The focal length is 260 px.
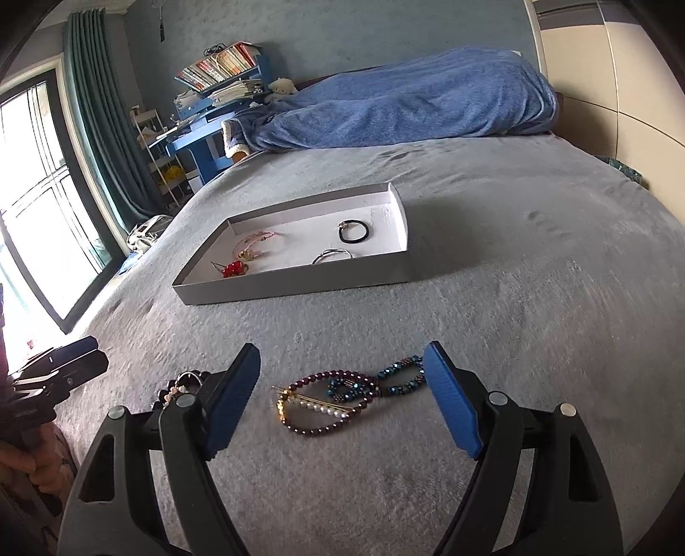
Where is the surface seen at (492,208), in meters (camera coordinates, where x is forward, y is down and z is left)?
(0.333, -0.108, -0.227)

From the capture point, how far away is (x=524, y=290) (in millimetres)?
206

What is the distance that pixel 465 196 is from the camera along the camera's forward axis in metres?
0.378

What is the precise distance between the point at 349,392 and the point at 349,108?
3.361 feet

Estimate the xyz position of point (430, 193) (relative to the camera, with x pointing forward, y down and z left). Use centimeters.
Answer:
(41.0, -14.7, -15.4)

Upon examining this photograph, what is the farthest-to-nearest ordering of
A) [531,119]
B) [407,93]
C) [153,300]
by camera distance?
[407,93] → [531,119] → [153,300]

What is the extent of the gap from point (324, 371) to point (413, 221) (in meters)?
0.243

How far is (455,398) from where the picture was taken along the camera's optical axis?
7.7 centimetres

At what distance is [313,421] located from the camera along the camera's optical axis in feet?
0.547

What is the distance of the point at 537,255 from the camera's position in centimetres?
23.4

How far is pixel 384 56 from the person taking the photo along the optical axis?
1.204 metres

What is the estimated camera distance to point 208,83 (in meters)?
1.252

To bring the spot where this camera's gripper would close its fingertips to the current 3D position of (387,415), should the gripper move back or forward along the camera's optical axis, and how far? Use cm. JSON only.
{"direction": "forward", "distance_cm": 2.9}

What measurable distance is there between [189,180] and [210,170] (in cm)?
21.8

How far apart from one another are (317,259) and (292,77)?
1.734 metres

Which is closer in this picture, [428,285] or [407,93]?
[428,285]

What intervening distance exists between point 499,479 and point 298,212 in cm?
42.2

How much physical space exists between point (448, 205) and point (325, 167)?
0.408m

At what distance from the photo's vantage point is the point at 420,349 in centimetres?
19.3

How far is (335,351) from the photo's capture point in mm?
212

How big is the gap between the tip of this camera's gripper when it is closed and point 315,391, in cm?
7.6

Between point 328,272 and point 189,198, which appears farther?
point 189,198

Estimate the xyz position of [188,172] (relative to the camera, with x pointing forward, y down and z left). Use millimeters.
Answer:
(1895, -952, 1318)

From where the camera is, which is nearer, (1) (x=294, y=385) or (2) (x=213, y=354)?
(1) (x=294, y=385)

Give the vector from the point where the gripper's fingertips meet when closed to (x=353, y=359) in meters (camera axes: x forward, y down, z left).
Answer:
(0.073, 0.026, -0.011)

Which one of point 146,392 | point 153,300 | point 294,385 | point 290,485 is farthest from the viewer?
point 153,300

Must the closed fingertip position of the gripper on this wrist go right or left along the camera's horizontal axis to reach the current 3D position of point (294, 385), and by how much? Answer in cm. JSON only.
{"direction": "left", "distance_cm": 3.5}
